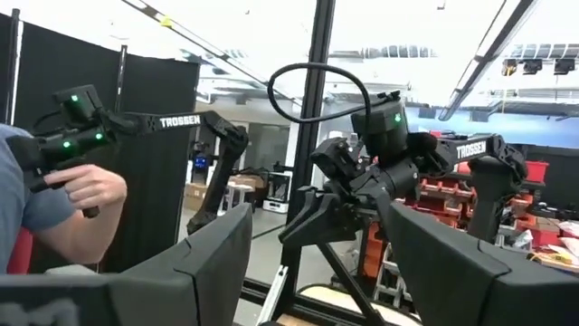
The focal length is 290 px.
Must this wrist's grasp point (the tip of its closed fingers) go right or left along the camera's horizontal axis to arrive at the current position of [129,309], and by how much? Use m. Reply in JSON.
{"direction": "left", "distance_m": 0.032}

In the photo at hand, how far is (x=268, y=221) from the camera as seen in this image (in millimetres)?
4373

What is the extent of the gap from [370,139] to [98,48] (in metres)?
2.127

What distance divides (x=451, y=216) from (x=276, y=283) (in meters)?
1.739

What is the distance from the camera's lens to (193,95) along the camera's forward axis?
188.6 cm

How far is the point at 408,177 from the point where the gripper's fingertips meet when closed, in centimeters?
31.2

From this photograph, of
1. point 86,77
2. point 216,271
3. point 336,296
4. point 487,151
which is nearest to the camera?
point 216,271

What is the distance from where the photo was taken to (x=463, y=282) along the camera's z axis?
0.066m

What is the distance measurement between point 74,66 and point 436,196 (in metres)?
2.501

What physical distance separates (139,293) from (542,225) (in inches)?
103.92

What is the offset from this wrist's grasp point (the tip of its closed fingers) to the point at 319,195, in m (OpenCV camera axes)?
(0.027, 0.022, 0.273)

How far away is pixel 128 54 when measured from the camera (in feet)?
6.342

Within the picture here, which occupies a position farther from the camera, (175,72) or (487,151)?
(175,72)

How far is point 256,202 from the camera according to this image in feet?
15.428

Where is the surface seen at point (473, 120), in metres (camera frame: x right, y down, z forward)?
(2.725, -0.645, 4.320)

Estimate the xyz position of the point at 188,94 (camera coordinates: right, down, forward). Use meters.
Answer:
(-0.663, -0.451, 1.889)

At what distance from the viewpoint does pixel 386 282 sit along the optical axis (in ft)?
6.860

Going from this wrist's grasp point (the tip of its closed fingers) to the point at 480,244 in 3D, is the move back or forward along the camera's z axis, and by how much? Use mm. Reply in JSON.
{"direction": "back", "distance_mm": 38}

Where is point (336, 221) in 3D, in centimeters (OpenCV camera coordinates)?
(5.4, 6.7, 34.2)

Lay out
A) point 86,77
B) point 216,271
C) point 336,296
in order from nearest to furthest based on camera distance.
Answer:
point 216,271 < point 336,296 < point 86,77

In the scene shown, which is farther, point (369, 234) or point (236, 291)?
point (369, 234)

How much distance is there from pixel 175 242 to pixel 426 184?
1.735 meters

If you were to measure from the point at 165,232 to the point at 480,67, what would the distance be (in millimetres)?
3087

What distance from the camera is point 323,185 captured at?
38.6cm

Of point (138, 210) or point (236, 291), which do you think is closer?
point (236, 291)

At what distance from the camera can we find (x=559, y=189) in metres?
3.653

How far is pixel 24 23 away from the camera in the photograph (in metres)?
1.667
